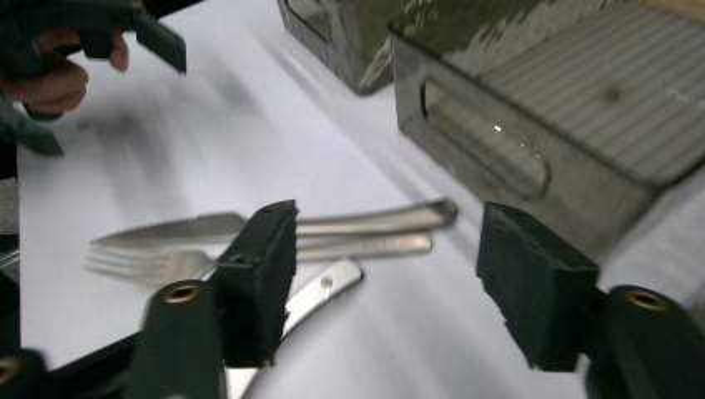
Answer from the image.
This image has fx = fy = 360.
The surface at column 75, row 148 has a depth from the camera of 30.7 cm.
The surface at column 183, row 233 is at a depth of 23.0 cm.
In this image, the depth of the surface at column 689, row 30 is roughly 27.1 cm.
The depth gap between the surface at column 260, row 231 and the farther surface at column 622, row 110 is 15.3 cm.
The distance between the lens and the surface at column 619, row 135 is 22.4 cm.
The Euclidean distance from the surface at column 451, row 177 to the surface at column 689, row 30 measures 22.7 cm.
